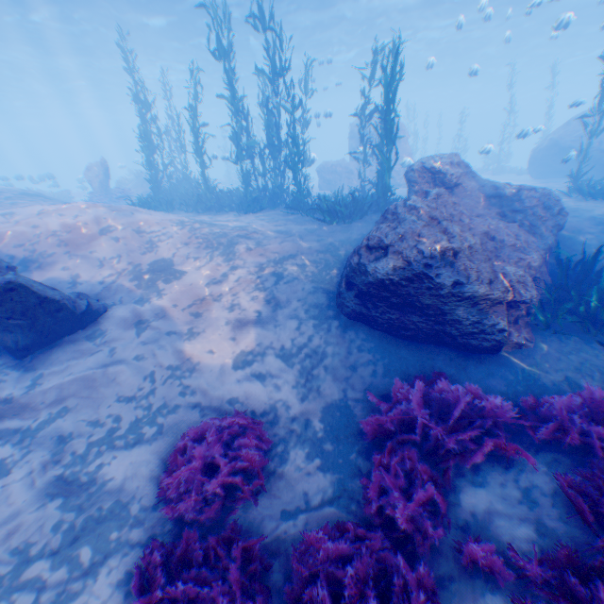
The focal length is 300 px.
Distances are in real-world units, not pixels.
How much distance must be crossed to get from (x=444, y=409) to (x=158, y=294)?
601cm

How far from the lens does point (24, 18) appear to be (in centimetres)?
2203

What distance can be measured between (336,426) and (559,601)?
285 centimetres

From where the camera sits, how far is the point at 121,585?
3.21 metres

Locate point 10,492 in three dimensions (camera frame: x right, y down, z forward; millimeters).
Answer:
(-3662, 2392, 3799)

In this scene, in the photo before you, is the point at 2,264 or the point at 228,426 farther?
the point at 2,264

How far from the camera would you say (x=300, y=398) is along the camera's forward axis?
5.16 metres

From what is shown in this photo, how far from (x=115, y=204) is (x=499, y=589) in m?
23.7

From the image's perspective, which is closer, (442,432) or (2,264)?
(442,432)

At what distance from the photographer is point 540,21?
2778 centimetres

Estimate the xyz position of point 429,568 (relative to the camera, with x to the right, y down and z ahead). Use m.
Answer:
(1.35, 2.81, 3.19)

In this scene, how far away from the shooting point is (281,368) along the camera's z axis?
5.54 meters

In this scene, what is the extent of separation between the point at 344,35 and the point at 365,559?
1475 inches

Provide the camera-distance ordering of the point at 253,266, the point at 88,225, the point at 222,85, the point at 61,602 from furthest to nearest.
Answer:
1. the point at 222,85
2. the point at 88,225
3. the point at 253,266
4. the point at 61,602

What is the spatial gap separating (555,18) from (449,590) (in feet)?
142

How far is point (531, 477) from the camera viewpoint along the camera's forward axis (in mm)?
3598

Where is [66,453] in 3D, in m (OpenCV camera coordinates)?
(-3.30, 2.12, 4.23)

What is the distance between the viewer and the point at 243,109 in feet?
41.6

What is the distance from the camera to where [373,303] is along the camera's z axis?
5.83 metres

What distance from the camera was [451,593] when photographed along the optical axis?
9.80ft

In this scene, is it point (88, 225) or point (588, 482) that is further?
point (88, 225)

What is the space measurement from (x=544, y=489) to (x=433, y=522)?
131 centimetres

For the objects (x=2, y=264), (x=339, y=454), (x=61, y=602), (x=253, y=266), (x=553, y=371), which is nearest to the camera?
(x=61, y=602)
